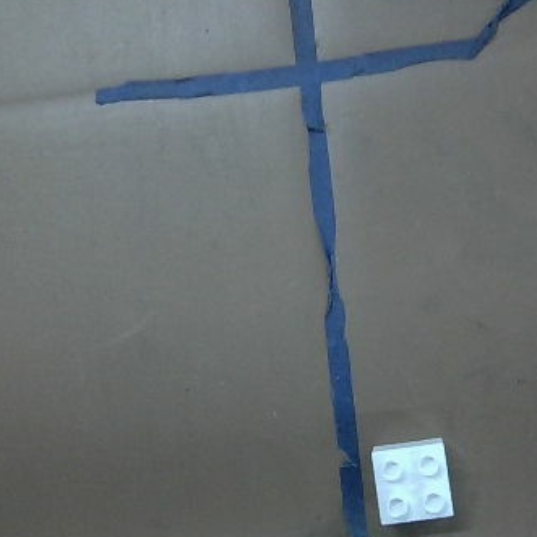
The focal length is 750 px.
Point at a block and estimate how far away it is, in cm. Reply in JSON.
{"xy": [411, 472], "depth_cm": 32.3}
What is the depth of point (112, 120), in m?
0.35
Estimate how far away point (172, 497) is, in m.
0.35
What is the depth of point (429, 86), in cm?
34.5
